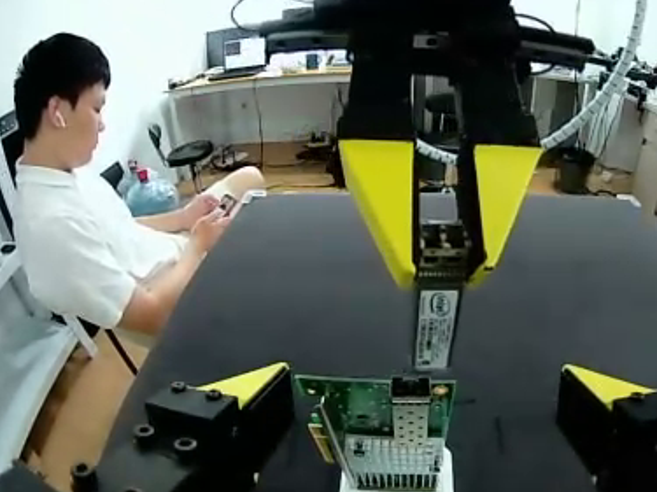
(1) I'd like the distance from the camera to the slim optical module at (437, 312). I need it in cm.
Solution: 12.4 cm
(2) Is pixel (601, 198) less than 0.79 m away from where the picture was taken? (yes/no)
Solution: yes
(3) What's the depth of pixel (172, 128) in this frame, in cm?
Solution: 260.3 cm
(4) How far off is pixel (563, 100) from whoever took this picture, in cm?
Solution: 215.2 cm
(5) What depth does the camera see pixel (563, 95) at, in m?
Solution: 2.129 m
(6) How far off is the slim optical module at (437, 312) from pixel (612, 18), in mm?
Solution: 3298 mm
